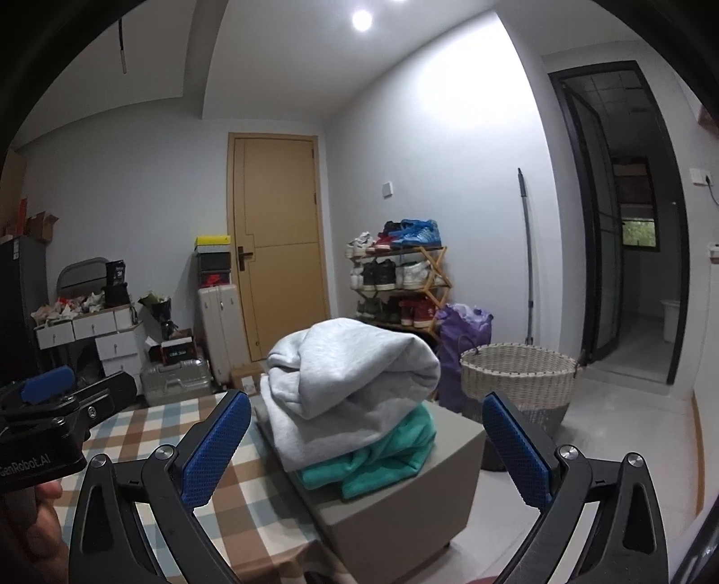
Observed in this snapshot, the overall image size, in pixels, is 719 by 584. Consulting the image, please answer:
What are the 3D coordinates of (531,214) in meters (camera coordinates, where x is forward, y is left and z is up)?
(1.035, -0.745, 0.440)

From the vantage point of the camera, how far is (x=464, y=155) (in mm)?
1248

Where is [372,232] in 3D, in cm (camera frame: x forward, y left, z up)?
(202.4, -4.9, 59.7)

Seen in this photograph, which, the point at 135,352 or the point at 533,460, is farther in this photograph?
the point at 135,352

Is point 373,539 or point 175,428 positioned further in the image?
point 175,428

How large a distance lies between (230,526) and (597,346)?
6.808ft

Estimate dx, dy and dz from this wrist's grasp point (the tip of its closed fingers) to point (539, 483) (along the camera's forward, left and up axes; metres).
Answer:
(-0.066, -0.054, -0.018)

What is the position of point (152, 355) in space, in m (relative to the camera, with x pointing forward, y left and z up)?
(1.336, 1.327, -0.269)

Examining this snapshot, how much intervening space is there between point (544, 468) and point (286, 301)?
96.21 inches

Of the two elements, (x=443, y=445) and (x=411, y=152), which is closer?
(x=443, y=445)

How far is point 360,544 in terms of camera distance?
0.322 m

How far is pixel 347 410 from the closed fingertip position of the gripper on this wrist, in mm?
244

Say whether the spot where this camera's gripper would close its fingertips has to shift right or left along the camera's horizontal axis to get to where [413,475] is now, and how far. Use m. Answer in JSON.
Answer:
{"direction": "right", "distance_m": 0.073}

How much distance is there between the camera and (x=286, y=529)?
1.029ft

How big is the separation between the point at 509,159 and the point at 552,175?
0.241 m

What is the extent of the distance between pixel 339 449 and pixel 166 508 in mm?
306

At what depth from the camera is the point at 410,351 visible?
14.06 inches

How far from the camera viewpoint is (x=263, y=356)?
2298 mm

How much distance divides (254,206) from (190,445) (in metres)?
2.443

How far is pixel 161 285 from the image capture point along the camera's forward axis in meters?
1.739

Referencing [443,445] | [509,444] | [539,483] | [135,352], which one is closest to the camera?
[539,483]

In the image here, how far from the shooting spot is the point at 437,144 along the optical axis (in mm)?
1377

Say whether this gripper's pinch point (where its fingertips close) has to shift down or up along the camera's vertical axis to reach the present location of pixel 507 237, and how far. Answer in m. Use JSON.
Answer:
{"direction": "up", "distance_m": 0.388}

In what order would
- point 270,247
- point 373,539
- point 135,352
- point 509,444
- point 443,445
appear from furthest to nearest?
point 270,247 > point 135,352 > point 443,445 > point 373,539 > point 509,444

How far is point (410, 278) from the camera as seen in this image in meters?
1.375

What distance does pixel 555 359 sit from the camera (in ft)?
3.156

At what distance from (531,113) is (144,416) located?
1.923 metres
